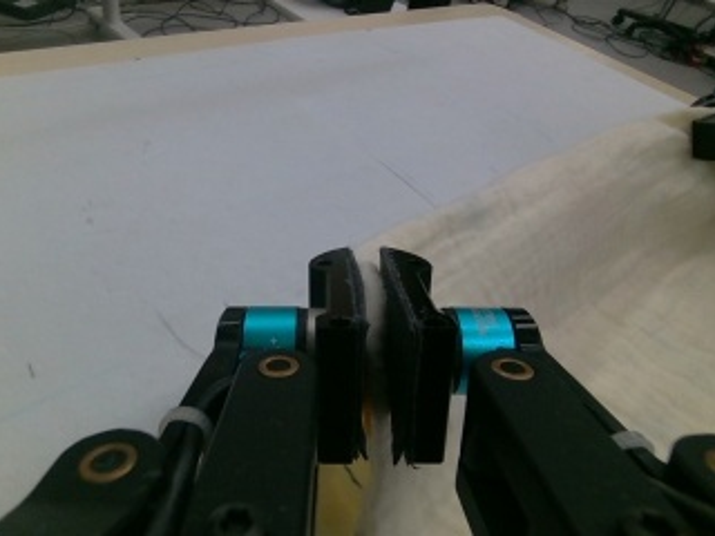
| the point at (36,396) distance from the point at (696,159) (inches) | 12.0 |
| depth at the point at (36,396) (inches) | 5.4 |
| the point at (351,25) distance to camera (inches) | 16.7 |
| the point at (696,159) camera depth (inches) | 10.0 |
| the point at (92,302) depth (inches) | 6.5 |
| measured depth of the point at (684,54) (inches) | 116.0 |
